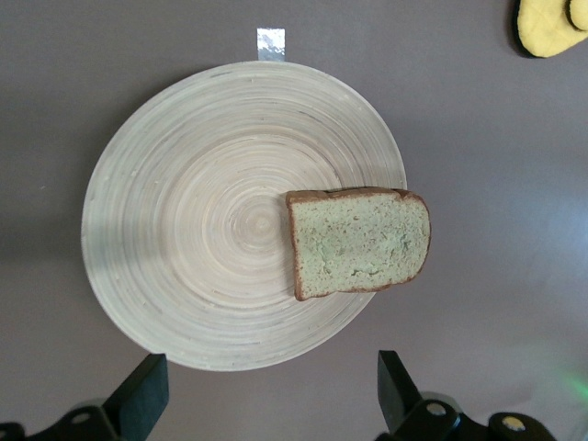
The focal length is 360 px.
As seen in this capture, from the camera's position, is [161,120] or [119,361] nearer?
[161,120]

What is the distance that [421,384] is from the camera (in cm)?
56.7

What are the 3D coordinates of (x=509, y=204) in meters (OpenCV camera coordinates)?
(0.291, -0.028, 0.485)

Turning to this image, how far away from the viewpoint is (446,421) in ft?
0.321

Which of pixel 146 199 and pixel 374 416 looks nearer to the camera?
pixel 146 199

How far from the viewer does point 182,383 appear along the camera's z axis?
404mm

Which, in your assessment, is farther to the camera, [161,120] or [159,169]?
[159,169]

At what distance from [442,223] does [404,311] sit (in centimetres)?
13.2

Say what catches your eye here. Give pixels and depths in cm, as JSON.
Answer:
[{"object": "pale wooden plate", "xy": [184, 231], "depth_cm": 32.5}]

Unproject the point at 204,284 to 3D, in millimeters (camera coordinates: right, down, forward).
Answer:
(-91, 59, 351)

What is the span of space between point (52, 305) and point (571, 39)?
23.86 inches

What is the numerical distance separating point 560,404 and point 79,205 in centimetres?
100.3

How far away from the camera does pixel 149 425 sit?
133 mm

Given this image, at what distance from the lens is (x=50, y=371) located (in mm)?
342

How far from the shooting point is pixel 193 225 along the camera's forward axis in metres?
0.327

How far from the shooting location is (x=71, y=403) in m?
0.362

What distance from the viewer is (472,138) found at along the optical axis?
420 mm

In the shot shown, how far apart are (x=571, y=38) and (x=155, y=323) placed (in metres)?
0.536
